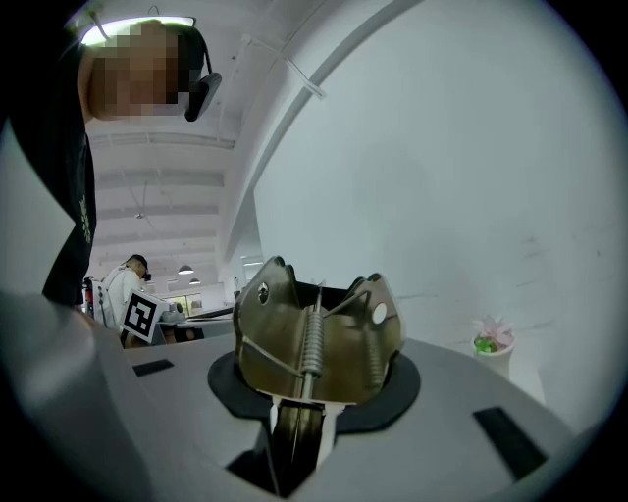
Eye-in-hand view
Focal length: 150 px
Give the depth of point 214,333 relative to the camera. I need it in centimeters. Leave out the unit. 18.6
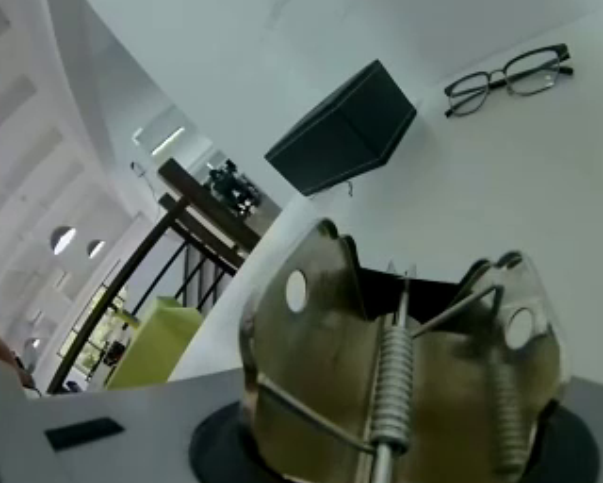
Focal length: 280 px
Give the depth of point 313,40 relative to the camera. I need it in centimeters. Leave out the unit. 46.4
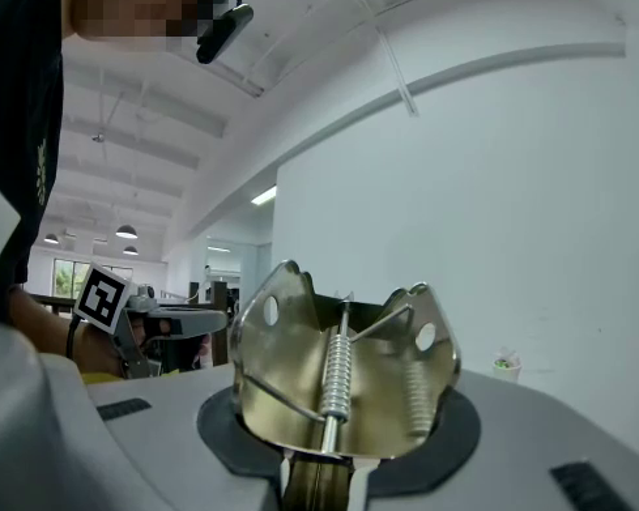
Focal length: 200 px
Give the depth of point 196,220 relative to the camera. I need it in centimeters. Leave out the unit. 293.2
